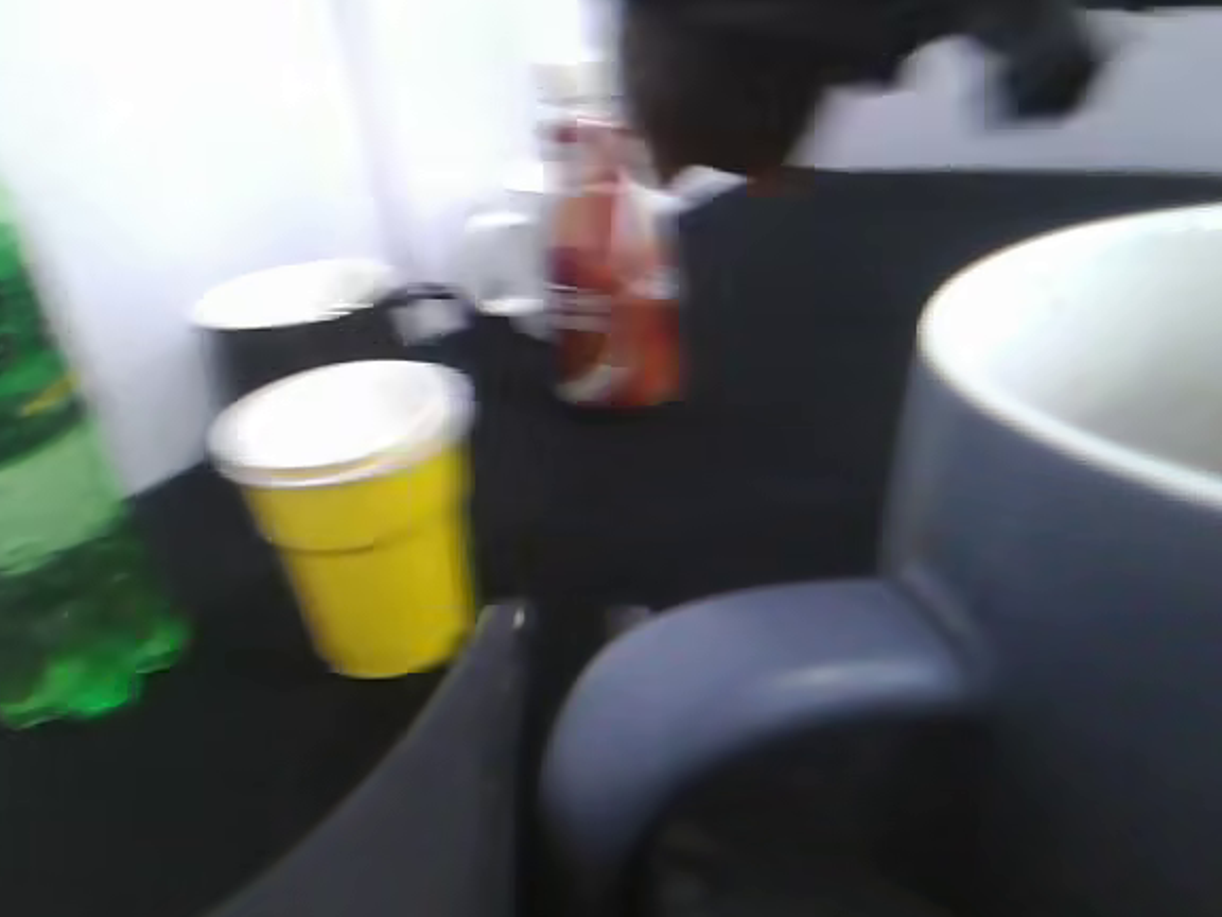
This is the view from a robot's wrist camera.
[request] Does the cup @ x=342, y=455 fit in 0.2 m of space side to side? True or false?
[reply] true
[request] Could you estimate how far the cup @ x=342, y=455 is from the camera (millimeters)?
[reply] 298 mm
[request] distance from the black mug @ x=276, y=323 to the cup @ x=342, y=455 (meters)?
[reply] 0.131 m
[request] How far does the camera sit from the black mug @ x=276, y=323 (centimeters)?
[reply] 41.1 cm
